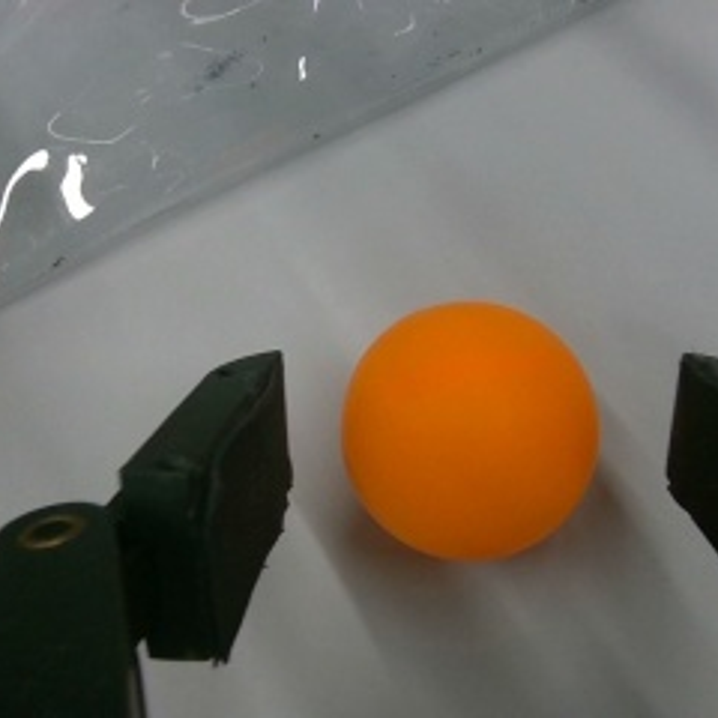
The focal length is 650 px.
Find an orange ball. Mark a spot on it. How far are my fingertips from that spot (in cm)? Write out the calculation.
Where the fingertips would meet: at (477, 408), depth ≈ 11.2 cm
Orange ball: at (468, 408), depth ≈ 8.6 cm
Forward = object depth - fingertip depth = 8.6 - 11.2 = -2.6 cm
Right of the fingertips ≈ -0.3 cm
Down from the fingertips ≈ -0.2 cm
Straight-line distance = √(forward² + right² + down²) = √((-2.6)² + (-0.3)² + (-0.2)²) = 2.6 cm
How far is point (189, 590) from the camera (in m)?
0.065
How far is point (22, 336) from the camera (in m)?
0.133
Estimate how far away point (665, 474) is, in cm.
11.8
